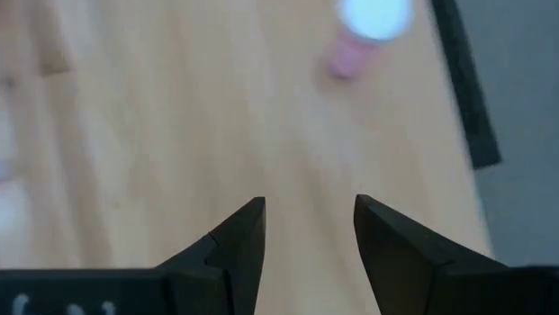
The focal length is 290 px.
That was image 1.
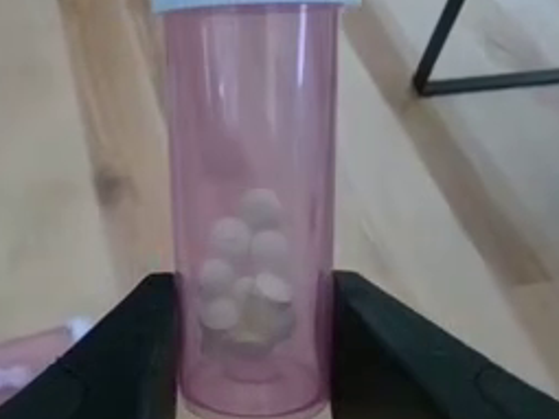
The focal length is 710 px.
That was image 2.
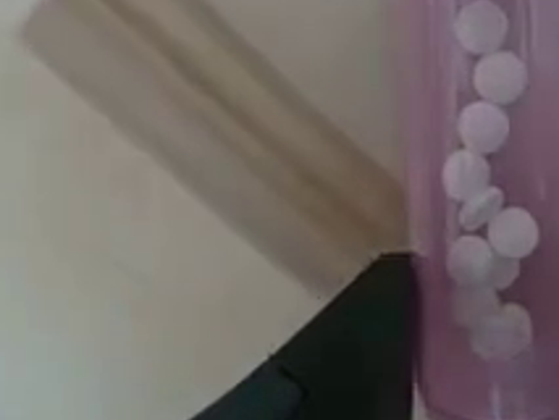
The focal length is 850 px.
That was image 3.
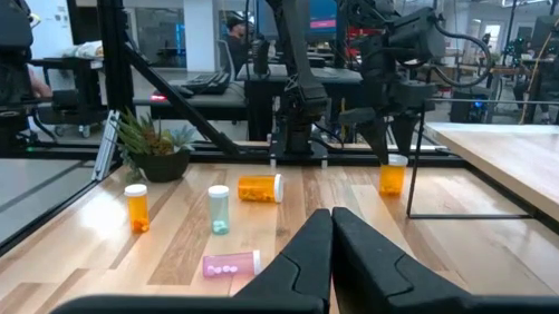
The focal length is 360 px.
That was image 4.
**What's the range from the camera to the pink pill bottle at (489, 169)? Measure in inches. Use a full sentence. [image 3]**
The pink pill bottle at (489, 169) sits 3.7 inches from the camera.

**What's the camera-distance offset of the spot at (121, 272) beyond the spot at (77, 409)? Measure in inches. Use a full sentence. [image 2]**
The offset in depth of the spot at (121, 272) relative to the spot at (77, 409) is 9.6 inches.

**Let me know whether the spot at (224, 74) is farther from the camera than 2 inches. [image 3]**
Yes

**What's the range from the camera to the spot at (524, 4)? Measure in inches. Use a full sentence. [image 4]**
Relative to the camera, the spot at (524, 4) sits at a depth of 153.6 inches.

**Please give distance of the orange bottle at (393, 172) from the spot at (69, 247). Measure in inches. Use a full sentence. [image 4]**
A straight line from the orange bottle at (393, 172) to the spot at (69, 247) would be 20.2 inches long.

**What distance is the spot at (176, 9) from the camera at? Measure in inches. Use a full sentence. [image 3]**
The distance from the camera to the spot at (176, 9) is 4.7 inches.

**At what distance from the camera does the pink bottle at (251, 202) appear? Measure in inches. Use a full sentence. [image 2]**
The picture puts the pink bottle at (251, 202) at a depth of 3.7 inches.

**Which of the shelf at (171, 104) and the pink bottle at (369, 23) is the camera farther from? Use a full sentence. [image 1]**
Of the two, the shelf at (171, 104) and the pink bottle at (369, 23), the farther is the shelf.

